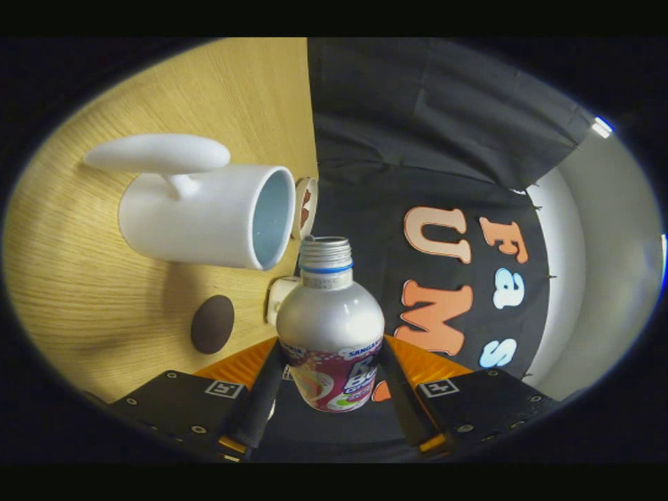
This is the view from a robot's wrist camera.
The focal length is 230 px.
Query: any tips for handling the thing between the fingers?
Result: keep it upright and grip it gently but firmly, since it has no cap on and could spill if there's anything inside.
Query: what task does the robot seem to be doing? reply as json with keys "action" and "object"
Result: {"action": "holding or moving, possibly to pour", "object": "metal bottle"}
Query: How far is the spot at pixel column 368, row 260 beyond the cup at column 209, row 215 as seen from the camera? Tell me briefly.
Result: My estimate is 28.7 inches.
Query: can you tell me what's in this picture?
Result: a fisheye view, turned sideways, of a gripper holding an open silver bottle near a white mug on a wooden surface, with colorful letters on a black cloth behind.
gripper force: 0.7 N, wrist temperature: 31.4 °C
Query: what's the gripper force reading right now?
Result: 0.7 N
